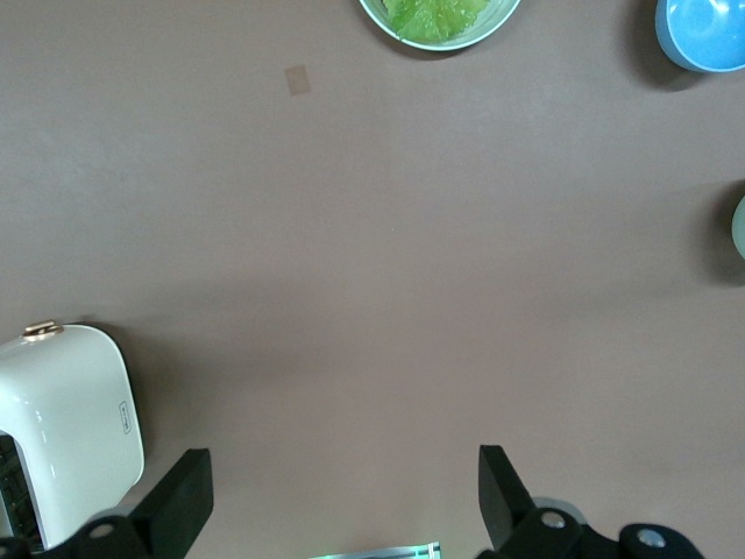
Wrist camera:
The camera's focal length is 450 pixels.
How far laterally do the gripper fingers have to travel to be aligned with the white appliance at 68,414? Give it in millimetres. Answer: Left 308 millimetres
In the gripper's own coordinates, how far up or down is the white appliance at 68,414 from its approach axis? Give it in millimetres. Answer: Down 97 millimetres
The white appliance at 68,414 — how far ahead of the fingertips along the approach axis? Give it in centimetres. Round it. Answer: 29 centimetres
